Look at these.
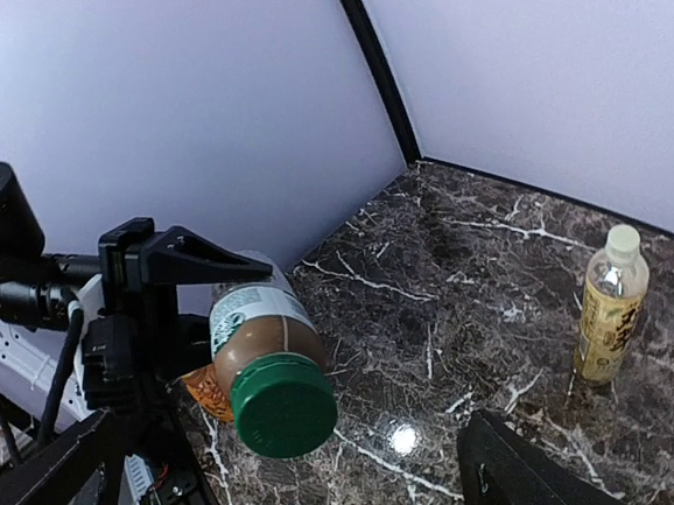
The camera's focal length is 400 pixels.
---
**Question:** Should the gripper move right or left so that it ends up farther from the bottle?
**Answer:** left

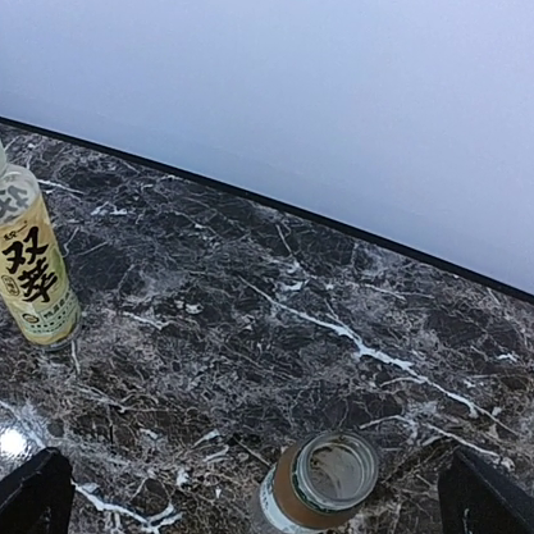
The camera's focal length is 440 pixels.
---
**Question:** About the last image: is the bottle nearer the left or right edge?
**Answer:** left

